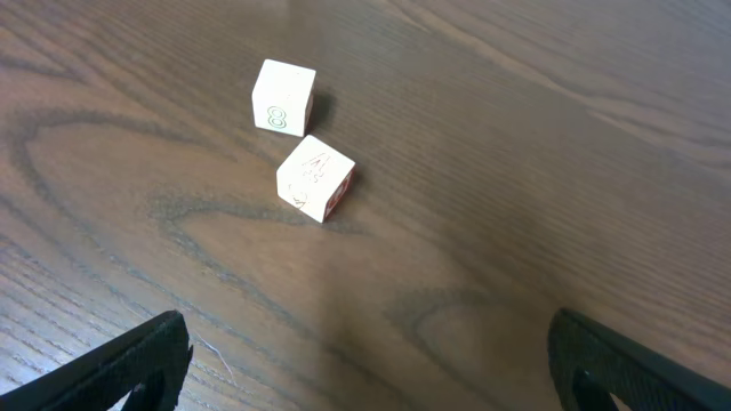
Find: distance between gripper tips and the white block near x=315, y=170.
About 4.2 inches.
